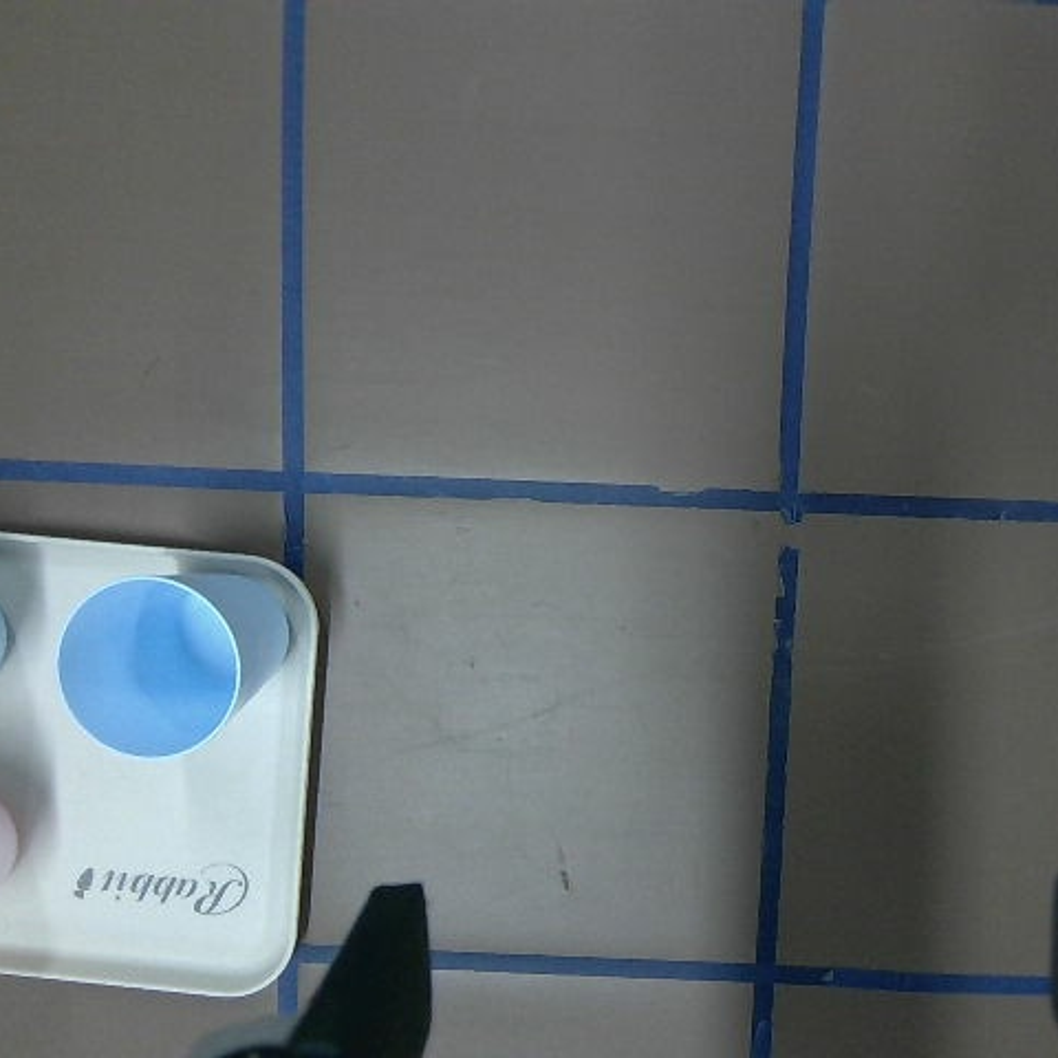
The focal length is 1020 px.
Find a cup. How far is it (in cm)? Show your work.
Position in the image: (162, 655)
Opposite edges: (173, 576), (173, 754)
Size in pixels = 754 - 576 = 178 px
True size: about 8.2 cm
Depth = focal length * true size / size in pixels = 1020 * 8.2 / 178 = 47.0 cm
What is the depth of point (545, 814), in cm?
51.1
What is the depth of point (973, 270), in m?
0.48
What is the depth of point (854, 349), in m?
0.49
